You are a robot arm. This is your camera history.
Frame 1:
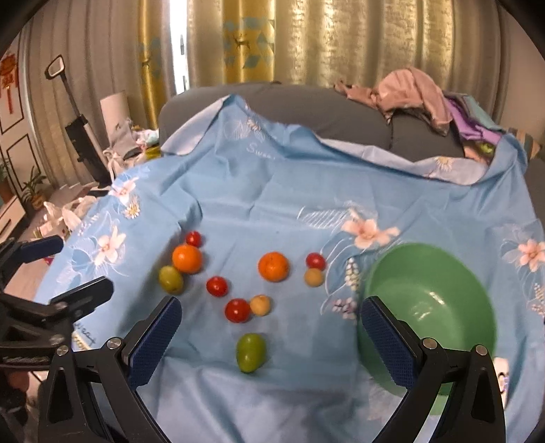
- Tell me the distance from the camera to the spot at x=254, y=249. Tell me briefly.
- Approximately 13.4 inches.
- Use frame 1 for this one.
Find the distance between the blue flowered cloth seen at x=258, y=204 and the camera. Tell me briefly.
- It's about 14.8 inches away.
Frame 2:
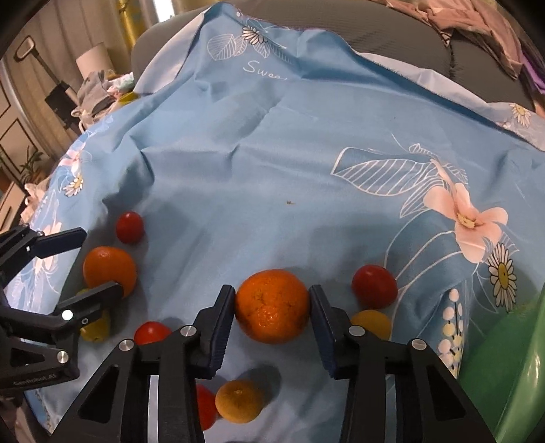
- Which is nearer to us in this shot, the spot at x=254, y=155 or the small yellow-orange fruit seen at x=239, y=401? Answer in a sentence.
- The small yellow-orange fruit seen at x=239, y=401 is closer to the camera.
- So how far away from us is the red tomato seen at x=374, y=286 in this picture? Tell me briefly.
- About 4.3 inches from the camera.
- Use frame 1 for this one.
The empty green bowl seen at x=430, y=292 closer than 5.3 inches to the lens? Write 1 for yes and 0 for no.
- 0
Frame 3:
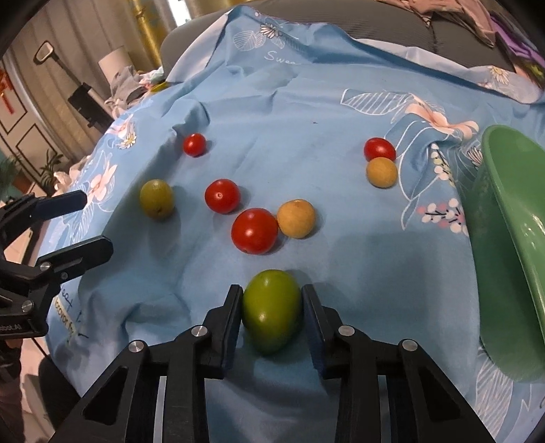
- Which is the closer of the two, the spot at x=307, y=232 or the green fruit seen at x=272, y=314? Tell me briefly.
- The green fruit seen at x=272, y=314 sits closer.
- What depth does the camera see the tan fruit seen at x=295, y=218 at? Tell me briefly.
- 5.3 inches or so.
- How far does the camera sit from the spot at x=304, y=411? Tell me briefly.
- I'd say 3.0 inches.
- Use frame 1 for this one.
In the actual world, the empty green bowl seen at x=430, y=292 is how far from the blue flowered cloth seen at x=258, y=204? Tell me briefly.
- Roughly 12.6 inches in a straight line.
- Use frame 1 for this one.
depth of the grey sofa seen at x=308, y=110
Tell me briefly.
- About 21.7 inches.
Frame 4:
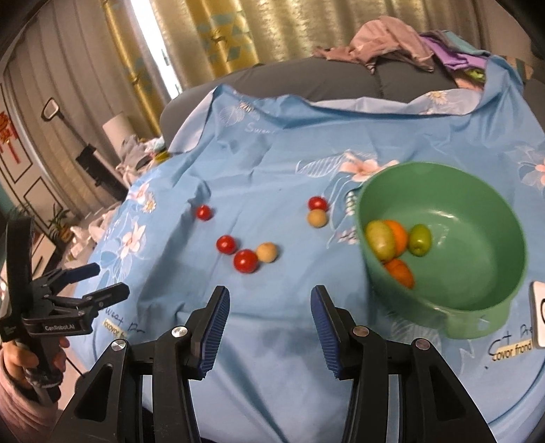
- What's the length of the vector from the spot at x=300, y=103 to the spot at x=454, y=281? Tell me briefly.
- About 21.6 inches.
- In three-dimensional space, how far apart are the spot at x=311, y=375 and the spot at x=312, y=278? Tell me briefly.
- Somewhere around 4.3 inches.
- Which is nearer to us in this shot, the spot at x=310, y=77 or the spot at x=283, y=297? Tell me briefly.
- I'd say the spot at x=283, y=297.
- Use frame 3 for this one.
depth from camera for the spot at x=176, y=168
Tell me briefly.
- 8.9 inches from the camera.
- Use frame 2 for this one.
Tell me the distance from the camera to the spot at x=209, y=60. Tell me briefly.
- Its depth is about 12.2 inches.
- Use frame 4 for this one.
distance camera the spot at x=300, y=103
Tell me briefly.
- Roughly 20.9 inches.
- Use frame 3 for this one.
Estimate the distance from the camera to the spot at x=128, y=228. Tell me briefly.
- The depth is 6.8 inches.
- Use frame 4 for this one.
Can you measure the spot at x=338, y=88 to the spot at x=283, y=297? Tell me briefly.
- About 22.6 inches apart.
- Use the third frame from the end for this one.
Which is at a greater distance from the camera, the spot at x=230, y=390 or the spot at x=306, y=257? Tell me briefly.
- The farther one is the spot at x=306, y=257.
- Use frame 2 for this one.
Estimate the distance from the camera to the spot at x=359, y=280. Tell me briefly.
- The spot at x=359, y=280 sits about 4.6 inches away.
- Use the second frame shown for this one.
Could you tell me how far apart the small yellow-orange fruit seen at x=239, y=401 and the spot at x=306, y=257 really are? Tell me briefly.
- About 4.0 inches.
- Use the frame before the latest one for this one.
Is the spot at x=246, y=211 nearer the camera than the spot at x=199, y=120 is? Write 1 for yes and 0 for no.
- 1
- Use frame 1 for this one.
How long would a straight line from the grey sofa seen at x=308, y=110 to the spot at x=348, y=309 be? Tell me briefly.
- My estimate is 20.9 inches.
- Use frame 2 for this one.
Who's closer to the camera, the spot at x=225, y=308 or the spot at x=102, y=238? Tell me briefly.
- The spot at x=225, y=308, by the look of it.
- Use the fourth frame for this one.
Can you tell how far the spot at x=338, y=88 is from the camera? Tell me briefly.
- That's 20.2 inches.
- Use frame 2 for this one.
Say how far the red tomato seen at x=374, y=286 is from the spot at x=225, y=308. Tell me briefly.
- They're about 3.2 inches apart.
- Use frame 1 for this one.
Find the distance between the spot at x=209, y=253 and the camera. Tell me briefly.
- Approximately 13.1 inches.
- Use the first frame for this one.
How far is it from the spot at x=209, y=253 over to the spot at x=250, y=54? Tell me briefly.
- Around 36.9 inches, point to point.
